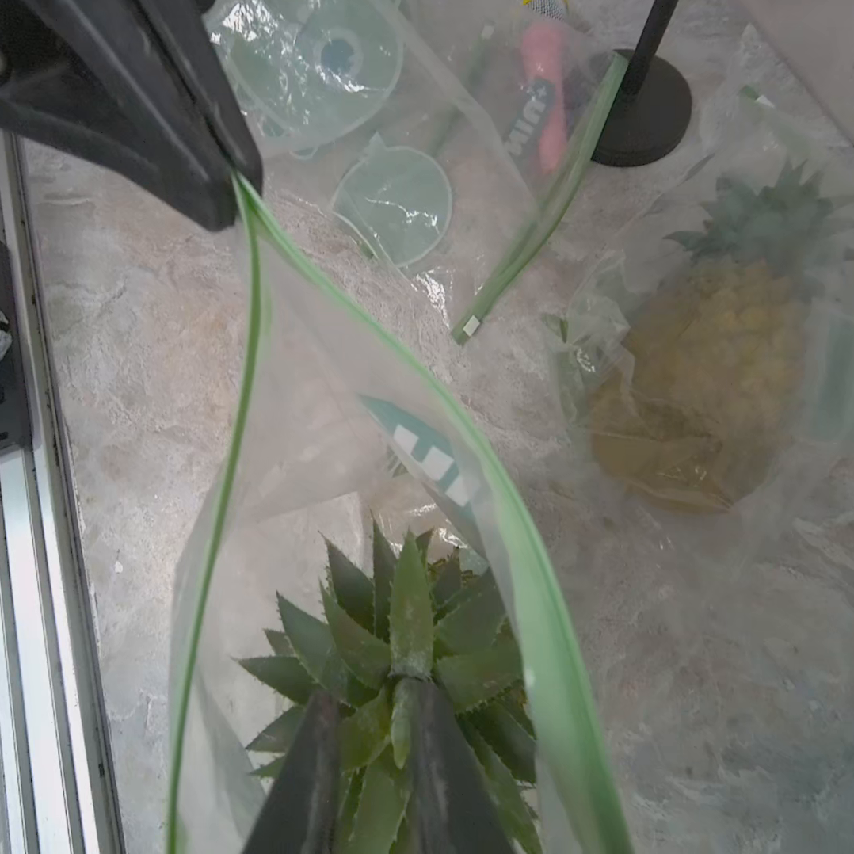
The straight-line distance between the gripper tips and the pineapple at column 694, row 403 is 0.28 meters.
